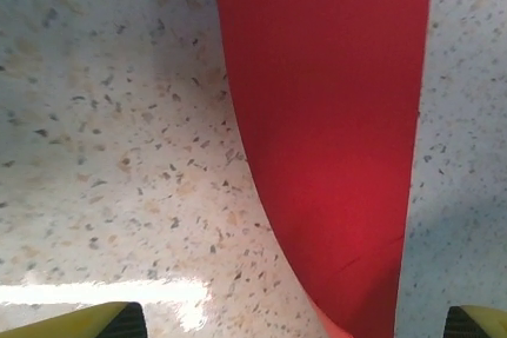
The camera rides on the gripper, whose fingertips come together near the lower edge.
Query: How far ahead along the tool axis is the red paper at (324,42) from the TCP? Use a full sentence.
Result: Counting only the direction the gripper points, the red paper at (324,42) is ahead of the jaw tips by 8.6 cm.
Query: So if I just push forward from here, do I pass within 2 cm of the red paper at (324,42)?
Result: no
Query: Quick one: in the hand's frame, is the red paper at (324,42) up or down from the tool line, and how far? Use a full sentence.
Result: The up/down offset of the red paper at (324,42) from the tool axis, in the end effector's frame, is 3.7 cm up.
